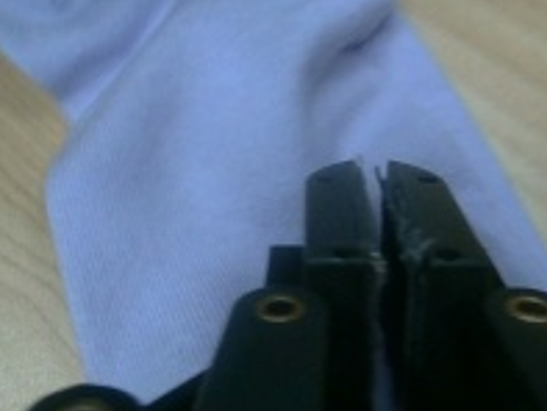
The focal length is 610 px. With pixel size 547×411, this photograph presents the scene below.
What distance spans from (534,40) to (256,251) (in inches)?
3.43

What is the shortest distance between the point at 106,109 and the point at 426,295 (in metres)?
0.071

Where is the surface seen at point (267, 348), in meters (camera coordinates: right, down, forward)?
(0.000, 0.015, 0.065)

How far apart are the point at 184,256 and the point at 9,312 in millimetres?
47

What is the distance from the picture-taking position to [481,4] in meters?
0.142

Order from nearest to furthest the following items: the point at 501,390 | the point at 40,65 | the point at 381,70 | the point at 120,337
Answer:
1. the point at 501,390
2. the point at 120,337
3. the point at 381,70
4. the point at 40,65

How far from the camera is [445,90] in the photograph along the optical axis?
4.97 inches

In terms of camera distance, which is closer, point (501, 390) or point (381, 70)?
point (501, 390)

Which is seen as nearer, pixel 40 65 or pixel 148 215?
pixel 148 215

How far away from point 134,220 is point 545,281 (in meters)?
0.074

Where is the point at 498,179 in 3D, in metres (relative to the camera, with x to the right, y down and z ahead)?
(0.044, -0.005, 0.115)

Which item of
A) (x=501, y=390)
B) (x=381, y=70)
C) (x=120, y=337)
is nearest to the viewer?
(x=501, y=390)

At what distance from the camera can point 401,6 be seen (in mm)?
141

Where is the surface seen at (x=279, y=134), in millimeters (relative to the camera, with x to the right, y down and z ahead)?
(1, -12, 106)

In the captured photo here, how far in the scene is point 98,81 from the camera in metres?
0.129

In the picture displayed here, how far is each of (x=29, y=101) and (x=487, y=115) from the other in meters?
0.105

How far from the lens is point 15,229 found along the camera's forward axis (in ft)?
0.431

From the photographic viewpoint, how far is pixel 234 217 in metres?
0.100

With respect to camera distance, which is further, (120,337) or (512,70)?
(512,70)

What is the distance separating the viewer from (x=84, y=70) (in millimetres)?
134

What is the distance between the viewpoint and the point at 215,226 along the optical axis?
100 mm

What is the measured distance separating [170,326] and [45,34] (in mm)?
82

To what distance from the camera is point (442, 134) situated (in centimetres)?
11.2
